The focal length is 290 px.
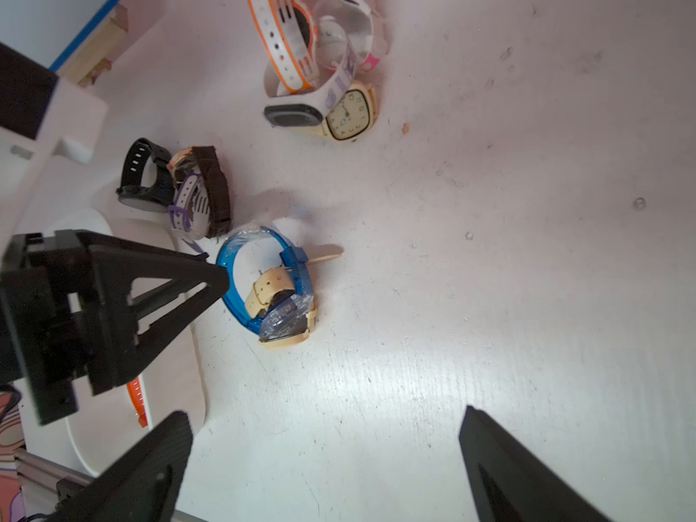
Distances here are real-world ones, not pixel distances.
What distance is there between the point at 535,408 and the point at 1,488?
0.910 meters

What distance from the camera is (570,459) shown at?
0.588 feet

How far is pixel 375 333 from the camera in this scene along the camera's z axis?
8.62 inches

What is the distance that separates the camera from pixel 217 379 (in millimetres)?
290

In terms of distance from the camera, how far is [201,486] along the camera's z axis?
12.40 inches

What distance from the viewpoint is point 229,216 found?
257 mm

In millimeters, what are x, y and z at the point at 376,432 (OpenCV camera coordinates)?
(21, 123, 227)

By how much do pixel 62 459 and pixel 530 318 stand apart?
0.690 metres

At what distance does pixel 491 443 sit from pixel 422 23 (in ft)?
0.705

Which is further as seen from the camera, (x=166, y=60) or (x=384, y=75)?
(x=166, y=60)

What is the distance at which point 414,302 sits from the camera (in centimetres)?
20.6

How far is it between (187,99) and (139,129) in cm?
7.8

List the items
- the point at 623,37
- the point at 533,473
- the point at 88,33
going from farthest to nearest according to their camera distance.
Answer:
the point at 88,33
the point at 623,37
the point at 533,473

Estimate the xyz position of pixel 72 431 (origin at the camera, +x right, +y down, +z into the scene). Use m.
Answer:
(-0.305, 0.176, 0.305)

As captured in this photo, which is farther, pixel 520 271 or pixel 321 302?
pixel 321 302

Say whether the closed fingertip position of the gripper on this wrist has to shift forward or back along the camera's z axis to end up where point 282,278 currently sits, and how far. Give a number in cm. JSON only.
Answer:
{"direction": "forward", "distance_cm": 10.3}

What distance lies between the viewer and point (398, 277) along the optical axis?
0.684ft

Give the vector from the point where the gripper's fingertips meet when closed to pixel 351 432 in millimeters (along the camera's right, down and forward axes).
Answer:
(7, 78, 140)

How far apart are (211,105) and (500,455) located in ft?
1.005

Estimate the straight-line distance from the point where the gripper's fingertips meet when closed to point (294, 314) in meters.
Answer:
0.112

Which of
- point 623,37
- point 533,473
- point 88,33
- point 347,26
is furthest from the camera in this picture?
point 88,33

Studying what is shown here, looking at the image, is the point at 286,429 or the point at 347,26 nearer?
the point at 347,26

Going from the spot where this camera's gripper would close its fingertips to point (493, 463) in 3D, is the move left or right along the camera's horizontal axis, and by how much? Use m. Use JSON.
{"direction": "right", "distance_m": 0.047}

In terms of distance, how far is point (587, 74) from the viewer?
0.160 meters

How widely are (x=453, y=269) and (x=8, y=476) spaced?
893 mm

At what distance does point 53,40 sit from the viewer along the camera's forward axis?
26.3 centimetres

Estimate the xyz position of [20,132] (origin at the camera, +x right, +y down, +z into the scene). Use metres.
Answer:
(-0.143, -0.052, 0.119)
